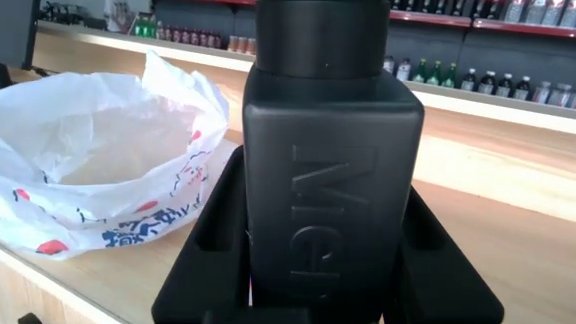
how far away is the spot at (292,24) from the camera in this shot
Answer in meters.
About 0.067 m
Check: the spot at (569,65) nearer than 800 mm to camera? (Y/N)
N
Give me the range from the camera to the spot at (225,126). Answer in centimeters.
About 38.6 cm
